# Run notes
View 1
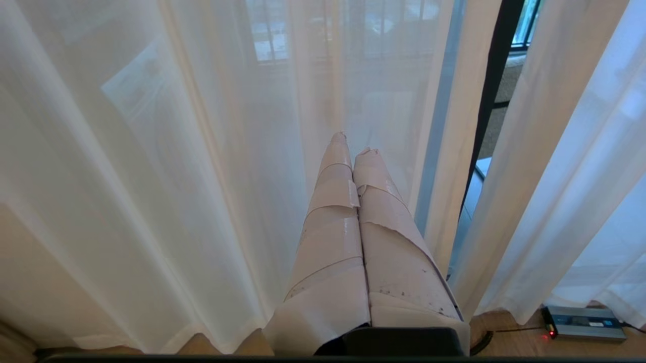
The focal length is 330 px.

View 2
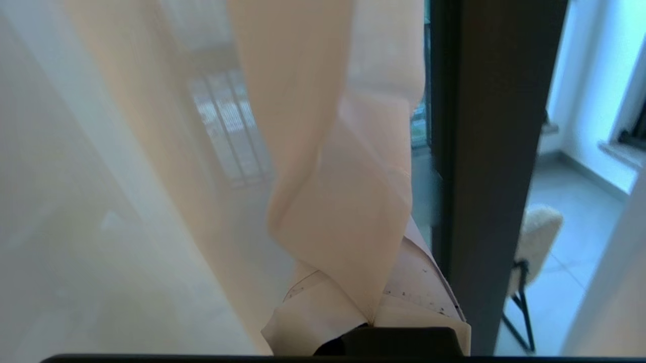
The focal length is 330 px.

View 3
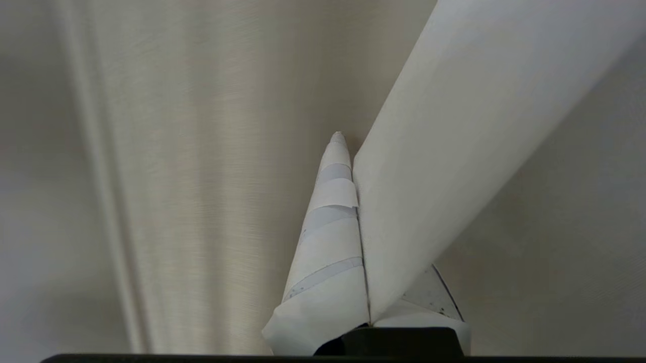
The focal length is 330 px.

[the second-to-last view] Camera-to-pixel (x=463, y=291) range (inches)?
14.1 inches
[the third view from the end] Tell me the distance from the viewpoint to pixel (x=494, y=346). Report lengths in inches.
40.4 inches
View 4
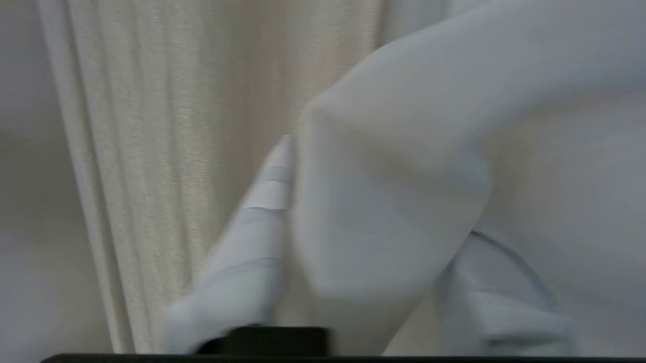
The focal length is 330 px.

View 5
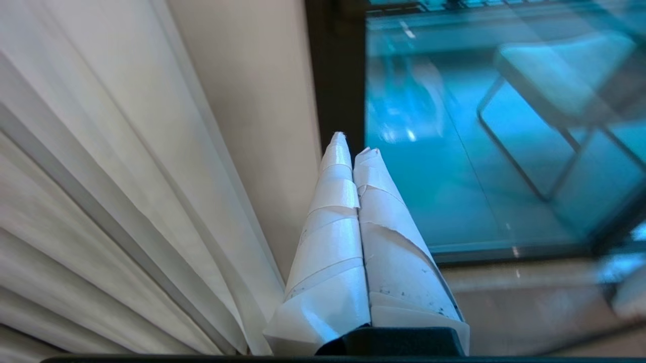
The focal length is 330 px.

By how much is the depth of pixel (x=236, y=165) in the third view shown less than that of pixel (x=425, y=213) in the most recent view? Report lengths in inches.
33.0 inches
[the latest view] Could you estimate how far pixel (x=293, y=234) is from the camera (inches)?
33.0 inches
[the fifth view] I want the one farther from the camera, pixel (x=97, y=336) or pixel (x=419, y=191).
pixel (x=419, y=191)
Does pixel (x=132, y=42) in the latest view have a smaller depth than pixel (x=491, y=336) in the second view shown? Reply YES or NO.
YES
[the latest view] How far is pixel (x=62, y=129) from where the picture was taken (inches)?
14.0 inches
